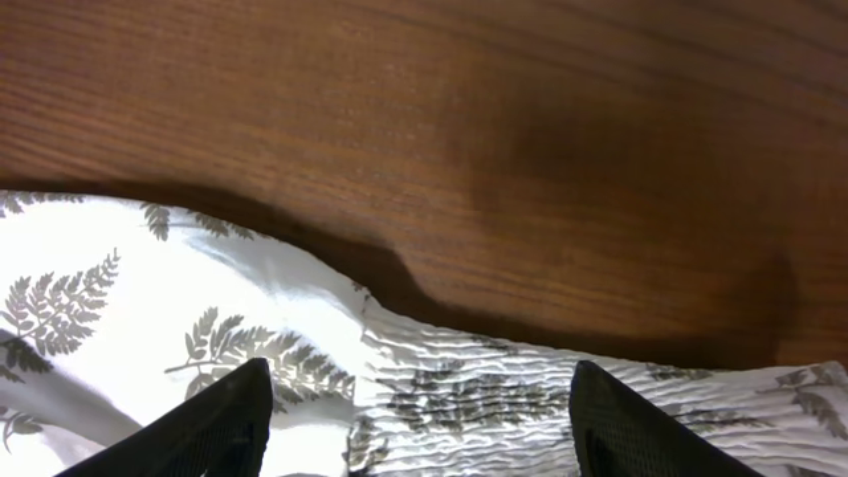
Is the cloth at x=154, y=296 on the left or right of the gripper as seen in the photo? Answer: left
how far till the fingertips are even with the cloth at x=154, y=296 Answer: 0.097 m
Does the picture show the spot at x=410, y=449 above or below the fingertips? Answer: below
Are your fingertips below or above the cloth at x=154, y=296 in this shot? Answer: below
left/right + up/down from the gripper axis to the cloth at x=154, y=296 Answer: left by 0.124 m; down by 0.037 m
